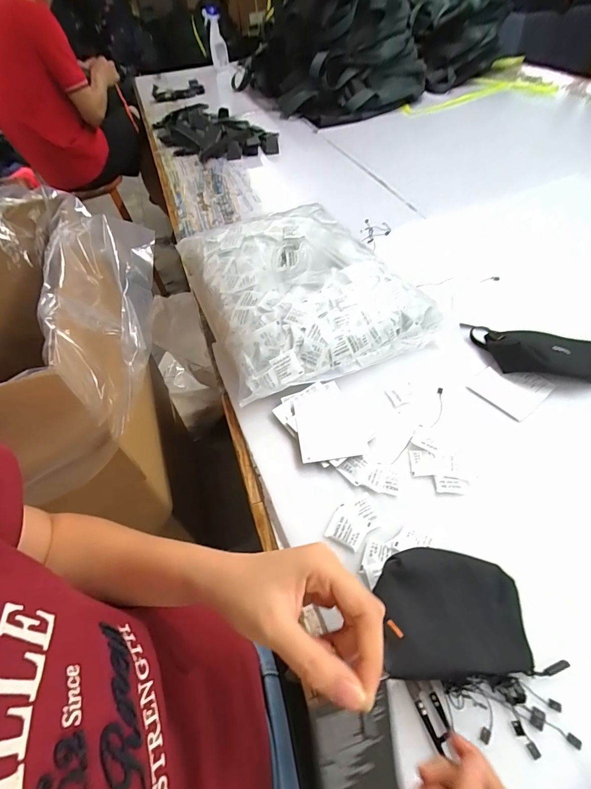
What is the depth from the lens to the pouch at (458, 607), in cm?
32.3
